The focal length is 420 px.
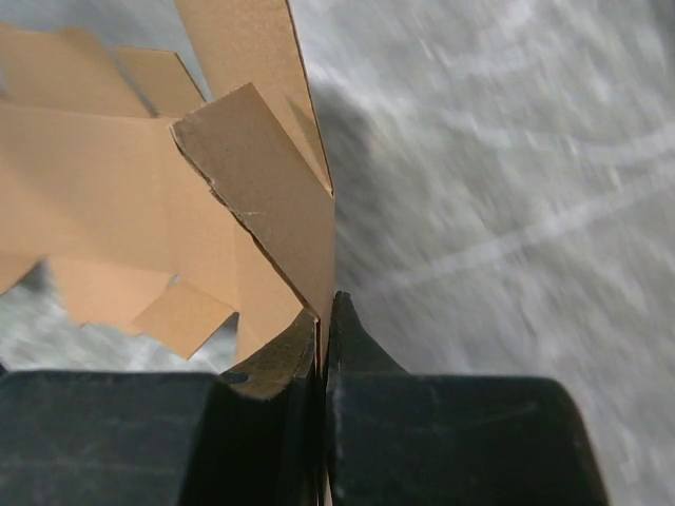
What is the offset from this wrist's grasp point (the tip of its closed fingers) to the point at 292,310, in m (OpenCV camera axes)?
(-0.025, 0.016, 0.090)

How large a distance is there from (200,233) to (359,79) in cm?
13.2

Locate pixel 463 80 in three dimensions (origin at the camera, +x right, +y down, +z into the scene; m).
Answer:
(0.070, -0.100, 0.244)

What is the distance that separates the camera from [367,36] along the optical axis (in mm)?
250

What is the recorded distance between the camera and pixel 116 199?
10.14 inches

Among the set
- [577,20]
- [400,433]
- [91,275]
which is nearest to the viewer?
[400,433]

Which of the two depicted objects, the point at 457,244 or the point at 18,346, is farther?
the point at 18,346

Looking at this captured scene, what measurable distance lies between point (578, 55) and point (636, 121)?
0.164 feet

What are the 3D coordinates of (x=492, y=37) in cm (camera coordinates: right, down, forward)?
(8.6, -12.4, 24.0)

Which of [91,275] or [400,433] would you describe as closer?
[400,433]

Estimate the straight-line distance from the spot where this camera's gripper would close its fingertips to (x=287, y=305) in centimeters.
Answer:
9.2

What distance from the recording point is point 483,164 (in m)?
0.246

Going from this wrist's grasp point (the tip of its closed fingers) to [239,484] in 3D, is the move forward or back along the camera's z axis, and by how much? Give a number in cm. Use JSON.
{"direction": "back", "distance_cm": 10.6}

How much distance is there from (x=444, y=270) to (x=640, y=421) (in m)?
0.147

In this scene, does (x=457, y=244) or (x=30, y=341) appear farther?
(x=30, y=341)

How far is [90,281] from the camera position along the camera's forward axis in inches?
11.12

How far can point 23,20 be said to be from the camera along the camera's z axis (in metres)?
0.279

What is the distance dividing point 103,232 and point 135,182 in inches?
1.86

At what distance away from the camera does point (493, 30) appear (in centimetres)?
24.0

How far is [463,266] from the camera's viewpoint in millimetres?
252

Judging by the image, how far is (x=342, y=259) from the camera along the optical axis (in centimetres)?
26.2

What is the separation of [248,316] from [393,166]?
12.5 centimetres

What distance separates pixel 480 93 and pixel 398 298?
13.2cm

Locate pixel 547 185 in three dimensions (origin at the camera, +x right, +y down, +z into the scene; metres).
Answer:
(0.119, -0.038, 0.242)

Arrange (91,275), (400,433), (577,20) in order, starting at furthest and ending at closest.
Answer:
(91,275)
(577,20)
(400,433)

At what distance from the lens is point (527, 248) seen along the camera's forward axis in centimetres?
24.6

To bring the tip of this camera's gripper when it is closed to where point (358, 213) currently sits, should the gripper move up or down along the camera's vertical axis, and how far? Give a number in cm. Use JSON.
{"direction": "up", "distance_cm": 4.1}
